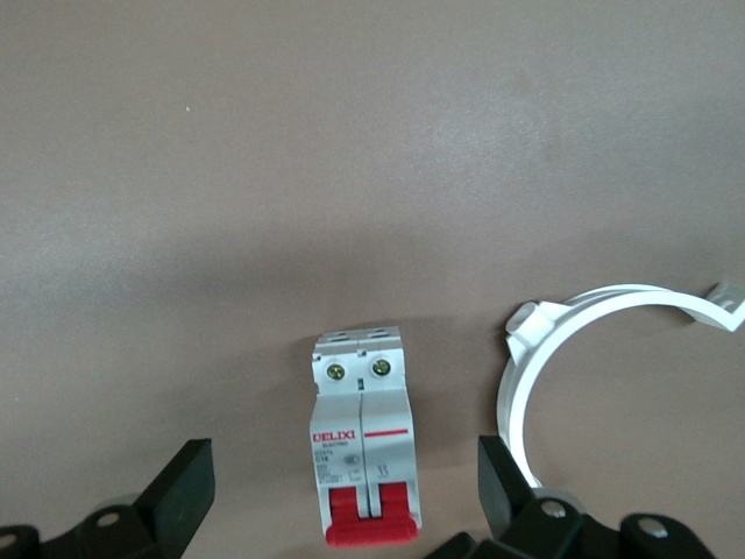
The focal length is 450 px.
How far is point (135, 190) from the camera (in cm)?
20.0
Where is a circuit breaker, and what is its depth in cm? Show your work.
Position in the image: (361, 424)
Edges: (311, 442), (413, 433)
Size in pixels = sqrt((413 - 311)**2 + (442 - 433)**2) = 102 px
True size ~ 3.5 cm
Distance from the camera = focal length * true size / size in pixels = 450 * 3.5 / 102 = 15.4 cm
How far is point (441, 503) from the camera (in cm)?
22.7
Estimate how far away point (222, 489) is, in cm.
22.4
